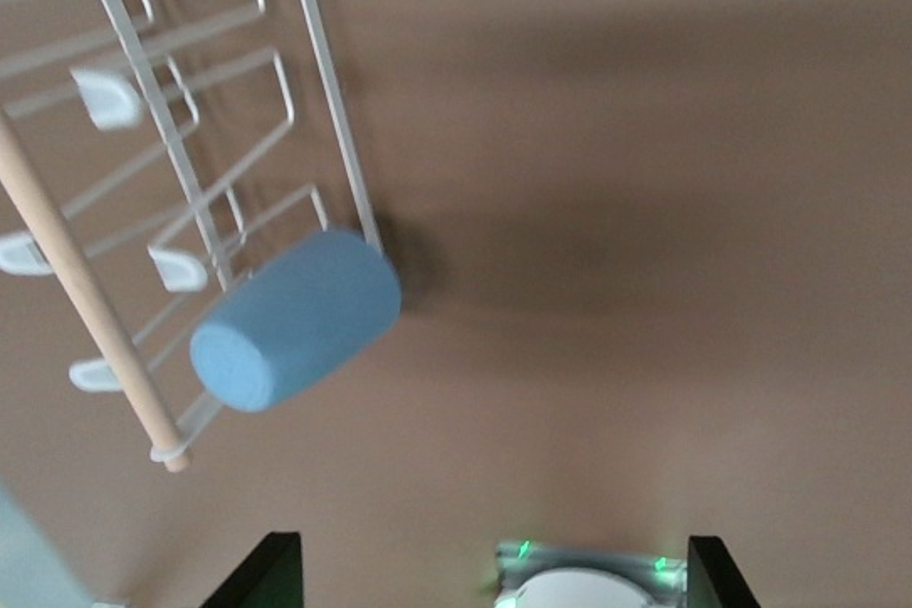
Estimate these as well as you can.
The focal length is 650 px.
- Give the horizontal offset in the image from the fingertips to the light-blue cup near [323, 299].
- Best guess: 11.2 centimeters to the left.
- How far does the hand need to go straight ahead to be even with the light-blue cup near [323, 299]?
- 20.8 centimeters forward.
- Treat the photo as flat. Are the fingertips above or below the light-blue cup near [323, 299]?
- In the photo, the fingertips are below the light-blue cup near [323, 299].
